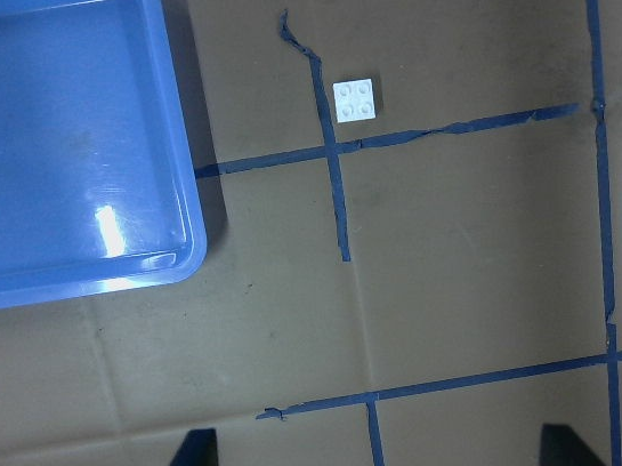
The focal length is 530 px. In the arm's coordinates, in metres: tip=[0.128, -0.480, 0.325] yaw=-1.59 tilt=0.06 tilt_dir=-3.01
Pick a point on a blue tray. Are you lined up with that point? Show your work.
Blue tray: pixel (85, 201)
Going straight down, the gripper lands at: (348, 257)
Offset right in the picture ≈ -0.233 m
Offset up in the picture ≈ 0.055 m
Picture right, in the arm's axes = (cos(yaw), sin(yaw)) = (cos(-1.59), sin(-1.59)) = (-0.019, -1.000)
Picture up, in the arm's axes = (-sin(yaw), cos(yaw)) = (1.000, -0.019)
Move = offset right × picture right + offset up × picture up = -0.233 × (-0.019, -1.000) + 0.055 × (1.000, -0.019) = (0.059, 0.232) m
New position = tip + move = (0.128, -0.480) + (0.059, 0.232) = (0.187, -0.248) m
Distance to move = √(0.059² + 0.232²) = 0.239 m
Lined up (within 0.02 m)? 0.239 ≥ 0.02, so no
